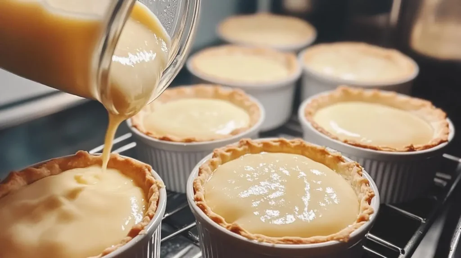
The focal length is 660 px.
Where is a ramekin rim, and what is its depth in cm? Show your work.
Location: (285, 246)
Edges: (190, 205), (375, 219)
Span in pixels = √((375 - 190)² + (219 - 205)²) = 186 px
Actual span ≈ 8.7 cm
Depth = focal length · actual span / span in pixels = 660 · 8.7 / 186 = 30.9 cm
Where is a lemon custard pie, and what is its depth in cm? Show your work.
Location: (283, 192)
Edges: (193, 182), (370, 202)
Span in pixels = √((370 - 193)² + (202 - 182)²) = 178 px
Actual span ≈ 8.9 cm
Depth = focal length · actual span / span in pixels = 660 · 8.9 / 178 = 33.0 cm
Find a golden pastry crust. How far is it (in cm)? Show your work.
Location: (287, 148)
Edges: (198, 173), (374, 193)
Span in pixels = √((374 - 198)² + (193 - 173)²) = 177 px
Actual span ≈ 9.3 cm
Depth = focal length · actual span / span in pixels = 660 · 9.3 / 177 = 34.7 cm
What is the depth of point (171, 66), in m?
0.344
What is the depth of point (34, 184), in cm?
32.8
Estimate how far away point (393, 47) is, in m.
0.496
